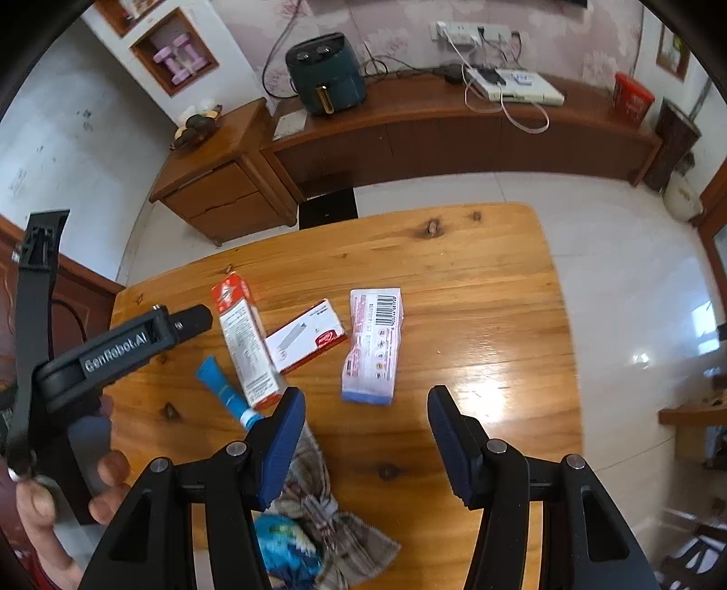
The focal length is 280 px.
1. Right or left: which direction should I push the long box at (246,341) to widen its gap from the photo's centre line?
left
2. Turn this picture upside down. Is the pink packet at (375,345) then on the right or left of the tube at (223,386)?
left
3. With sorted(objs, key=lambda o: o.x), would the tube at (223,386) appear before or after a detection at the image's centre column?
before
